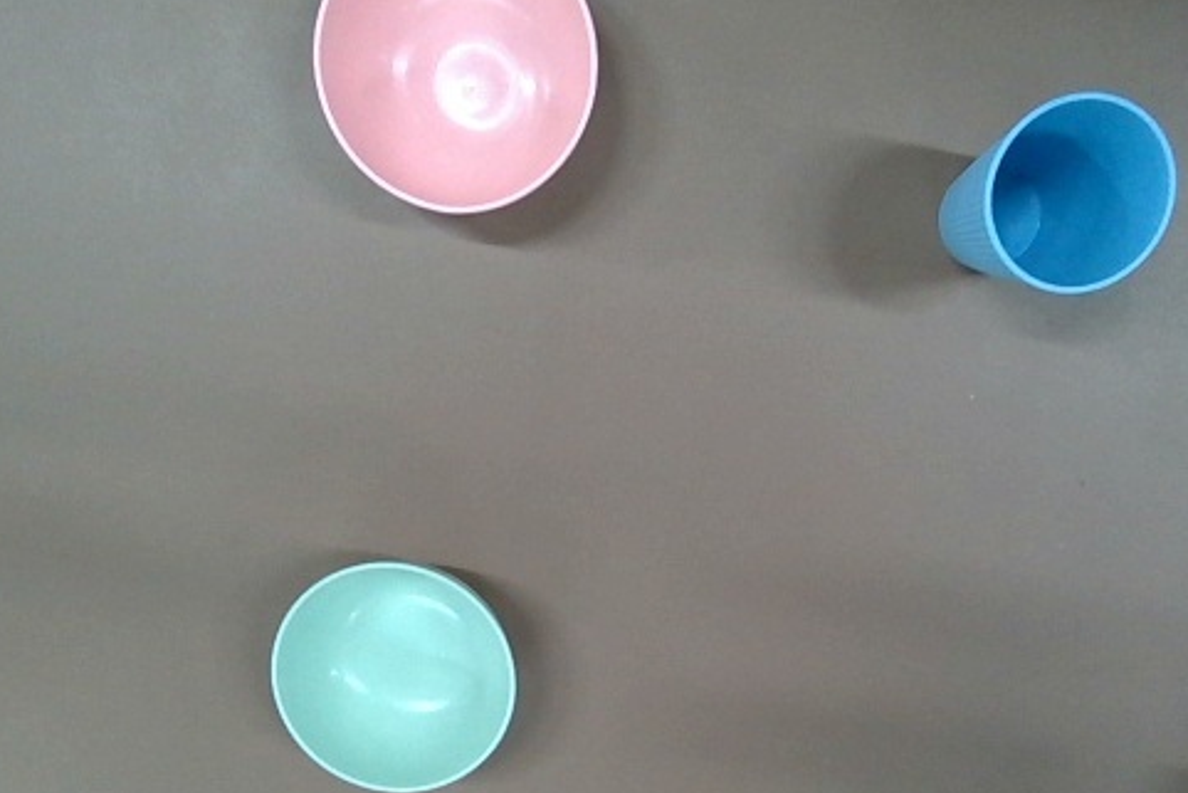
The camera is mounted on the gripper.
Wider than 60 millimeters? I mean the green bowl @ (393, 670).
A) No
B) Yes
B) Yes
